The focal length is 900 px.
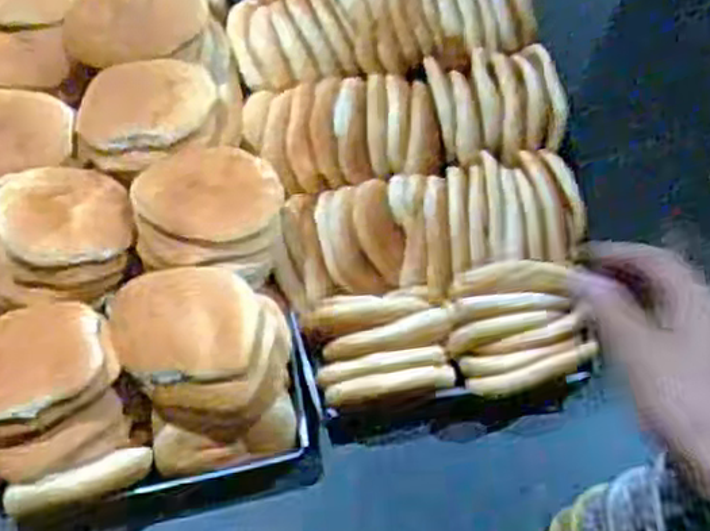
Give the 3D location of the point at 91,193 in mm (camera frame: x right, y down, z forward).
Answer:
(-301, -82, 1036)

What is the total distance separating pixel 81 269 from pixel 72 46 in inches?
12.98

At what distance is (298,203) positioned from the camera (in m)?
1.181

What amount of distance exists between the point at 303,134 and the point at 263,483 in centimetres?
45.2

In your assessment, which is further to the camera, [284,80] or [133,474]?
[284,80]

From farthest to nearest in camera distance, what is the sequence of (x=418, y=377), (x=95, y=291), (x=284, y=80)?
(x=284, y=80) → (x=418, y=377) → (x=95, y=291)

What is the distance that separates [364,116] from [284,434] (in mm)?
438

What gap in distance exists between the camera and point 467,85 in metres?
1.221

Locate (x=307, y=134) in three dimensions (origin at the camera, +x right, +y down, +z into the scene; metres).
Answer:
(-0.063, -0.176, 1.206)

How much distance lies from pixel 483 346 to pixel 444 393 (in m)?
0.076

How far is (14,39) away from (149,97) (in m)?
0.224

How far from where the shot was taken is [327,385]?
1.123 metres

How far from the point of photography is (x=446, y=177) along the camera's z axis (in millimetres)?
1176

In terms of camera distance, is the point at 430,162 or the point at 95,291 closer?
the point at 95,291

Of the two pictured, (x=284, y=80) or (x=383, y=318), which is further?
(x=284, y=80)

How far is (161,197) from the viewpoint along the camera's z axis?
1027 millimetres

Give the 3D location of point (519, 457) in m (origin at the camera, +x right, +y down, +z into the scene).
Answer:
(0.200, 0.232, 1.099)

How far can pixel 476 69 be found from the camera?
1.212 metres

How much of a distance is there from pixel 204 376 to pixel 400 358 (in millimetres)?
268

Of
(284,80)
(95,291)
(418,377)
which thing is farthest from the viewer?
(284,80)

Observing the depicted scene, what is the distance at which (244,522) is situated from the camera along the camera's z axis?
1084 mm

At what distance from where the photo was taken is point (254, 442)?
1.021 m

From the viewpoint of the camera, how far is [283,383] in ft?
3.414
